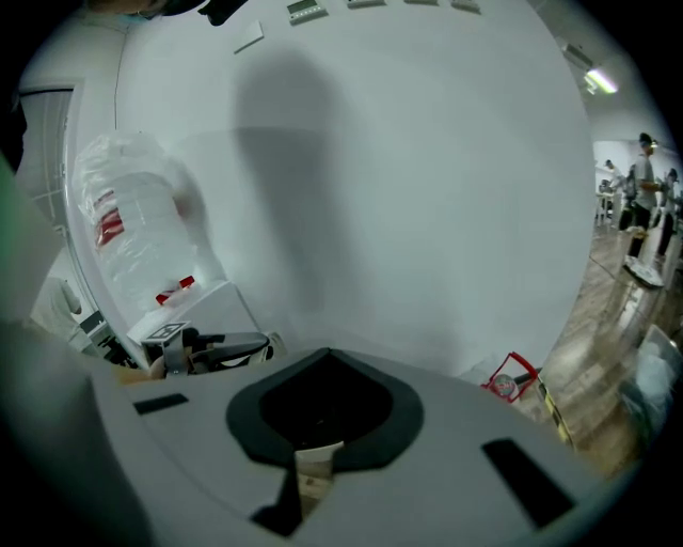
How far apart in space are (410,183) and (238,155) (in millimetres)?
358

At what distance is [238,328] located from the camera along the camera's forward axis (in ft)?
1.283

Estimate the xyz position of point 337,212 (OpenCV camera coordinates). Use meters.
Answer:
(-0.003, -0.113, 0.297)

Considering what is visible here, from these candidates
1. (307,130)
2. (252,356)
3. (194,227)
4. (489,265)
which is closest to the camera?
(252,356)

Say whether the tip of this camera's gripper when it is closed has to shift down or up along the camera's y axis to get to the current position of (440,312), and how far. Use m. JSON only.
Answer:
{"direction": "down", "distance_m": 0.048}

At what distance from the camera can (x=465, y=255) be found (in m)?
0.290

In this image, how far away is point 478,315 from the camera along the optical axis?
34.1 cm

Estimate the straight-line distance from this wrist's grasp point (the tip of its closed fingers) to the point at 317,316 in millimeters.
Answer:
316

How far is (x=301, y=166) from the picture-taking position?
0.270 m

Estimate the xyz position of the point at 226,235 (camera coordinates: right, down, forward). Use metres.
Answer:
(-0.284, -0.090, 0.354)

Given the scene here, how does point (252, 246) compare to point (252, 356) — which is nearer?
point (252, 356)

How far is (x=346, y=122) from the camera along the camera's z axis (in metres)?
0.226

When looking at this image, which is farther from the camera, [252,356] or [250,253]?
[250,253]

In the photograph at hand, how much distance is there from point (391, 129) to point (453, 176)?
14.0 cm

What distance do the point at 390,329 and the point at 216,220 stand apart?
52.7 centimetres

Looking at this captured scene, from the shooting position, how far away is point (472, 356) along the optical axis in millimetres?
400

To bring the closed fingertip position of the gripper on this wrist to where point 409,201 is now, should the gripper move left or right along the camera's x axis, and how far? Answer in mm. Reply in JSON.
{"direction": "right", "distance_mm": 135}

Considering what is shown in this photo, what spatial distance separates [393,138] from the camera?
0.228 meters

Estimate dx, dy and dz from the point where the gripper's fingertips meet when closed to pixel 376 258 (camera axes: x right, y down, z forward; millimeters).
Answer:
(82, -80, 217)

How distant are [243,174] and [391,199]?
0.310 meters

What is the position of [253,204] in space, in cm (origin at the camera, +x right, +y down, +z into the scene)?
(-18.7, -14.6, 31.3)

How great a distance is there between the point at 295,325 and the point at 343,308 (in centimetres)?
15.9

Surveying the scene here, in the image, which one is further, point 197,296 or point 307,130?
point 197,296

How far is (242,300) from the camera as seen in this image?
425mm

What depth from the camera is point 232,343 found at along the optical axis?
0.181 m

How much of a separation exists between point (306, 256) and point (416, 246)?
0.229m

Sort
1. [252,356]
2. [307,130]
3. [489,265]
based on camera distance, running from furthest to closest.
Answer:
[489,265], [307,130], [252,356]
